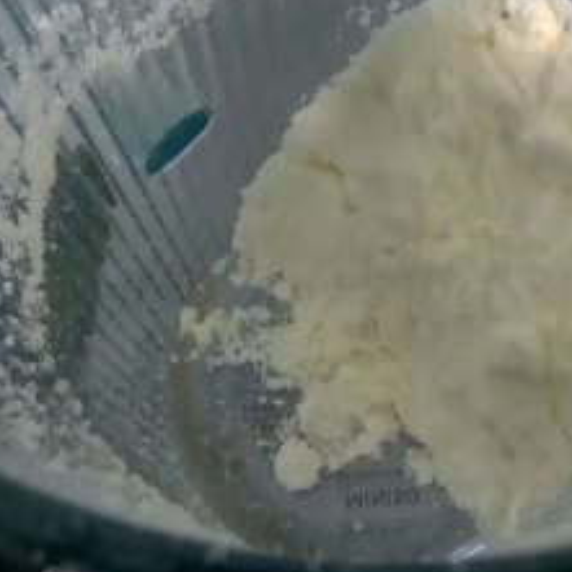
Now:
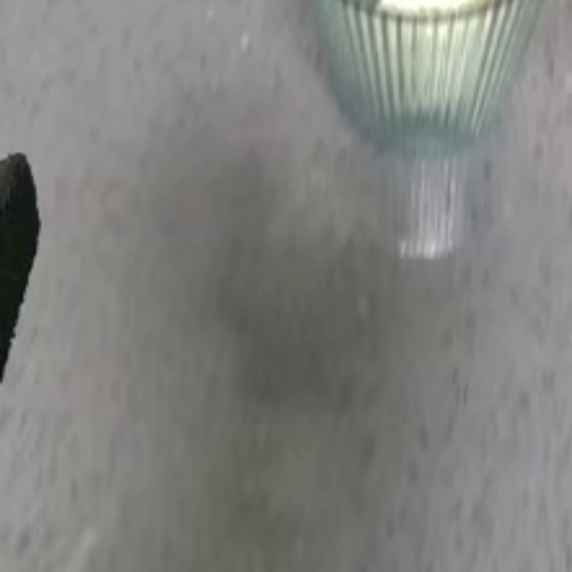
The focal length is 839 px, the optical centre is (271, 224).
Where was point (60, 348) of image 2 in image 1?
out of view
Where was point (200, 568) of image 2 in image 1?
out of view
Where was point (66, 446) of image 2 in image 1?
out of view
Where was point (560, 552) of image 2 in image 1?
out of view
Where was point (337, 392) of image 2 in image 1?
out of view
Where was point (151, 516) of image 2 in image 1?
out of view
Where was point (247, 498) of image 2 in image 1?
out of view
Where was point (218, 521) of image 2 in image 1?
out of view
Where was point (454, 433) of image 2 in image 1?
out of view
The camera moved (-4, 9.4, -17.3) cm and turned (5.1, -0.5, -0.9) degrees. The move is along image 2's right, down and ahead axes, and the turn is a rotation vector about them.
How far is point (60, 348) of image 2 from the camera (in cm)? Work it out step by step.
Match in image 1: out of view, so can't triangulate
Depth by eye ≈ 33.3 cm
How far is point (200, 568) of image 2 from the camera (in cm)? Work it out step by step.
Match in image 1: out of view, so can't triangulate
Depth by eye ≈ 29.5 cm
